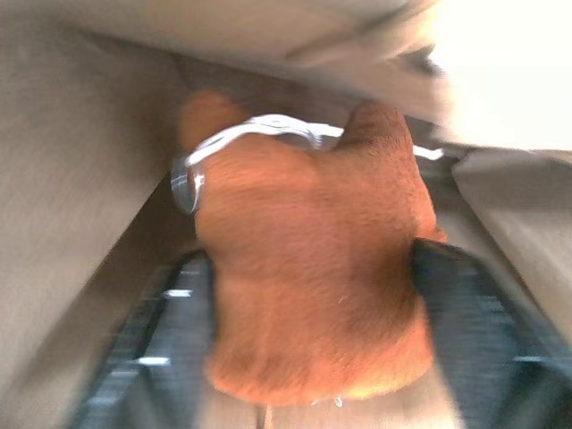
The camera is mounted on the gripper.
Question: How much distance separates the camera from pixel (469, 372) (cm)? Roughly is fine.
Answer: 7 cm

Question: Say the depth of pixel (372, 298). (Unit: cm) Roughly is fine.
Answer: 10 cm

Question: I'm trying to figure out if pixel (213, 365) or pixel (388, 138) is closer to the camera. Which?
Answer: pixel (213, 365)

Question: From this vantage point, how far off is pixel (207, 226) (cm)? Roughly is fine.
Answer: 9 cm

Question: What's the distance from my viewpoint to pixel (362, 250) (cm)? Roughly is fine.
Answer: 10 cm

Question: What distance is pixel (252, 281) from the camera at (cm)? Roughly is fine.
Answer: 9 cm

